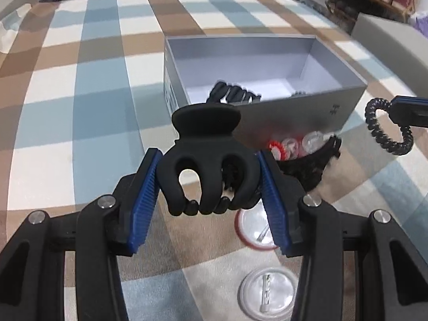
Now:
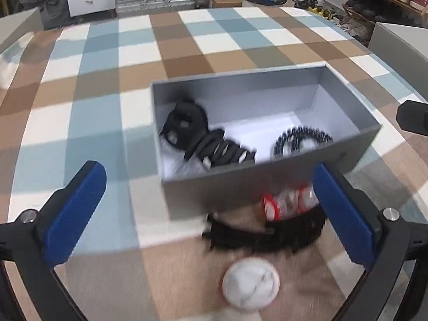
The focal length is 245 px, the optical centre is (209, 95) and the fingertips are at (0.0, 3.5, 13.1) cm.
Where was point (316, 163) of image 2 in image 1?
[312, 113]
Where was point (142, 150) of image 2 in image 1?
[150, 105]
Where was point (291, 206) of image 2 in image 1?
[292, 153]
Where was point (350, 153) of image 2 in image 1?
[342, 107]
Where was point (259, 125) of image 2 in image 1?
[256, 87]
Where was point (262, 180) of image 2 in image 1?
[267, 126]
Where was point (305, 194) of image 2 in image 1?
[304, 143]
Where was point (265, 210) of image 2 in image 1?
[271, 153]
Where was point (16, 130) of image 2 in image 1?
[18, 89]
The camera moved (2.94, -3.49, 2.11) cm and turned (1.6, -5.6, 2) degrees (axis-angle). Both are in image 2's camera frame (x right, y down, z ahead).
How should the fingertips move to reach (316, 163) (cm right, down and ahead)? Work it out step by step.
Same point in image 1: (312, 113)
Lens distortion: too large to triangulate
Depth ≈ 16.4 cm
Right of the camera ≈ 7.9 cm
Down from the camera ≈ 5.0 cm
From the fingertips = (right, down, depth) − fingertips = (7.9, 5.0, 16.4) − (0.0, 3.5, 13.1) = (7.9, 1.5, 3.3) cm
Between the fingers? no
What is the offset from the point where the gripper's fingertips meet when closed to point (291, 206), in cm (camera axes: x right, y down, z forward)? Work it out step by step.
Same point in image 1: (292, 153)
Lens distortion: too large to triangulate
Depth ≈ 17.1 cm
Right of the camera ≈ 6.5 cm
Down from the camera ≈ 8.8 cm
From the fingertips = (right, down, depth) − fingertips = (6.5, 8.8, 17.1) − (0.0, 3.5, 13.1) = (6.5, 5.3, 4.0) cm
Between the fingers? no
